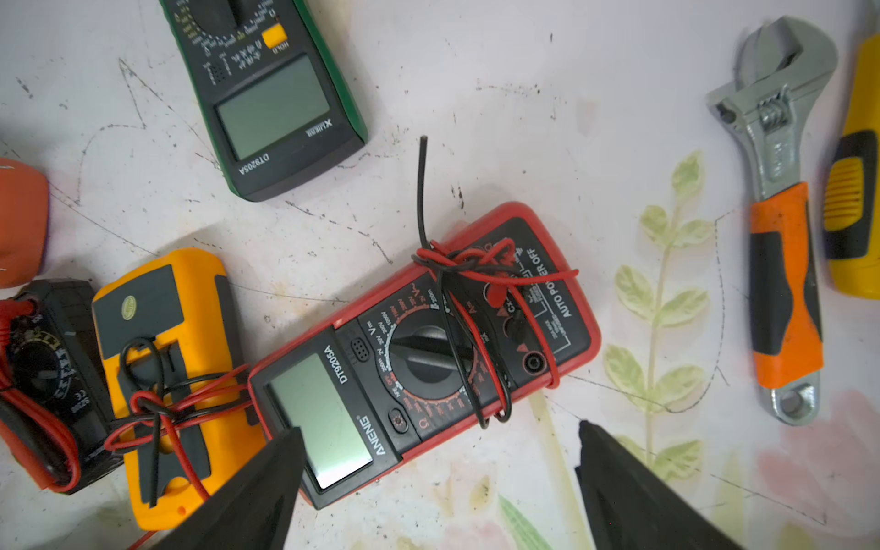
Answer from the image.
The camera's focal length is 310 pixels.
For someone facing the lens head-on, which arm, left or right, could reach the orange-and-black multimeter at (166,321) without crossing their body? Right
In a selfie-style mirrored version of this photo, is the orange-and-black multimeter on the right side? Yes
